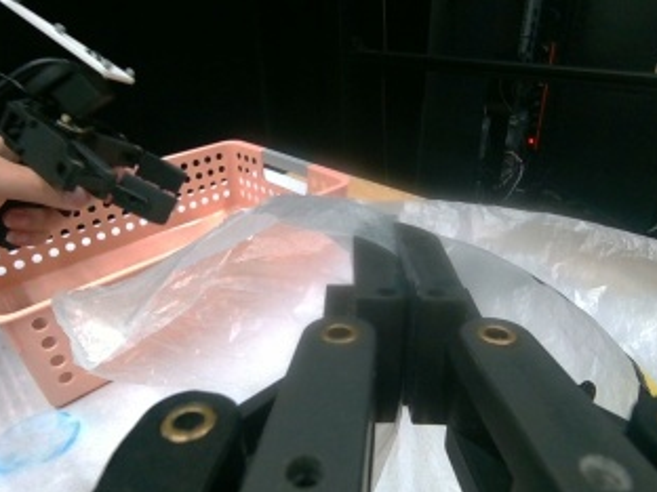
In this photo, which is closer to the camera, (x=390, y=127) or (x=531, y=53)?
(x=390, y=127)

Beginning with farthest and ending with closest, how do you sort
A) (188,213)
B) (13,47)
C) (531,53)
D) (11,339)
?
(531,53) > (13,47) > (188,213) > (11,339)

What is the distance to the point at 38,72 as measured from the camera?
0.327 m

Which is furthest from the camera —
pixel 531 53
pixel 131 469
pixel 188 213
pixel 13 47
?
pixel 531 53

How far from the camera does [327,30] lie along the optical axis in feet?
4.367

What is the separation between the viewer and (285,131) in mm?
1505

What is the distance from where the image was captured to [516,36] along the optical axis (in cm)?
168.1

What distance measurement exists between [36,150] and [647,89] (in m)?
1.026

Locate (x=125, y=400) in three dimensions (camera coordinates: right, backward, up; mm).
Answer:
(-136, -314, -104)

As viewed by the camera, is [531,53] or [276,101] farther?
[531,53]

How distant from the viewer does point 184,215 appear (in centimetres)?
54.3

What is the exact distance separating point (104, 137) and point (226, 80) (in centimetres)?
101.2

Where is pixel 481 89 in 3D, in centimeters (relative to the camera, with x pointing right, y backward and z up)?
(53.9, -158.2, 55.3)

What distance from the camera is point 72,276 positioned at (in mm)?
459

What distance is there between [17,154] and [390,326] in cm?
33.0

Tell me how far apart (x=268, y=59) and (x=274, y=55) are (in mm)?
25

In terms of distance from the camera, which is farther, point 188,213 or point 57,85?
point 188,213

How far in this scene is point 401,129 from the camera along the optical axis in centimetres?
143.9

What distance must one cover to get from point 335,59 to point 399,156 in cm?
35.6

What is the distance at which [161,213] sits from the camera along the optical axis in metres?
0.329

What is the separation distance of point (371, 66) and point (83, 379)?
123.9 cm

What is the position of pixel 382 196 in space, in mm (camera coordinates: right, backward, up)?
(72, -606, 66)

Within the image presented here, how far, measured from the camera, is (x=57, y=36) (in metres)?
0.308
